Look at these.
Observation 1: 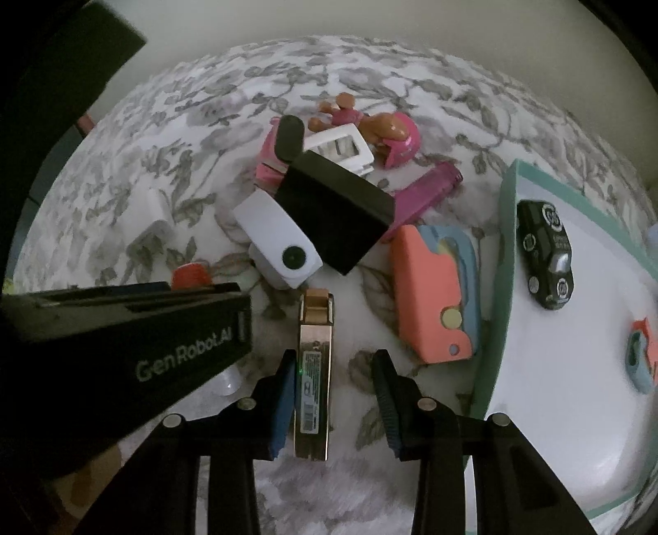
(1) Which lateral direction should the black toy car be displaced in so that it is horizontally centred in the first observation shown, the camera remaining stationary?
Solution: left
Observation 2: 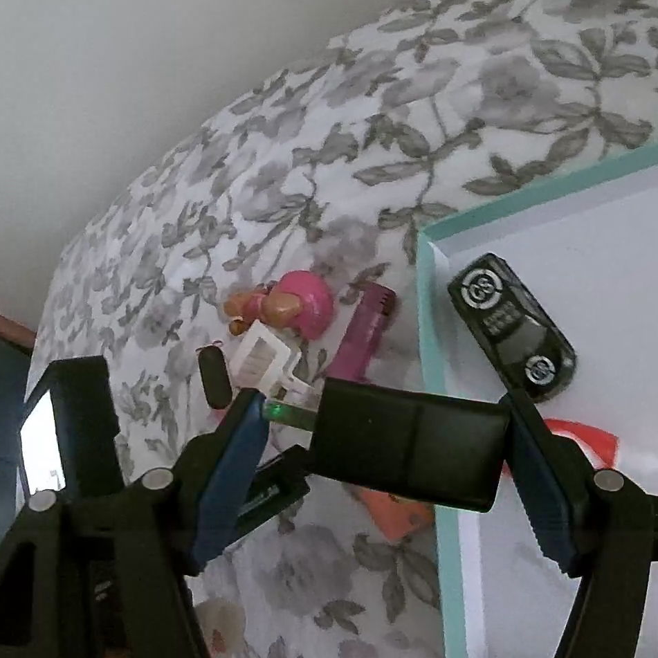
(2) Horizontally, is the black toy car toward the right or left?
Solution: right
